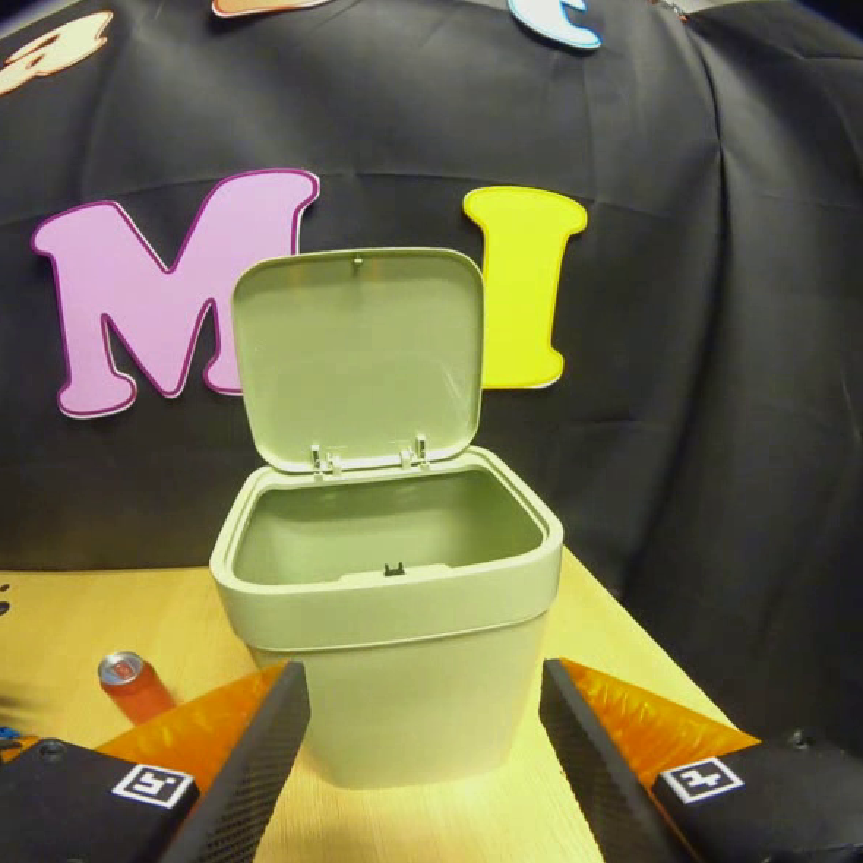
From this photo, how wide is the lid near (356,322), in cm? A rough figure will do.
I'd estimate 19 cm.

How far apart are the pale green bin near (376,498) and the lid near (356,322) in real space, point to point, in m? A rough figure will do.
Just about 0.18 m.

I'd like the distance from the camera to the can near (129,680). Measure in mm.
Depth: 329 mm.

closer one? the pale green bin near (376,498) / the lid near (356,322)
The nearer one is the lid.

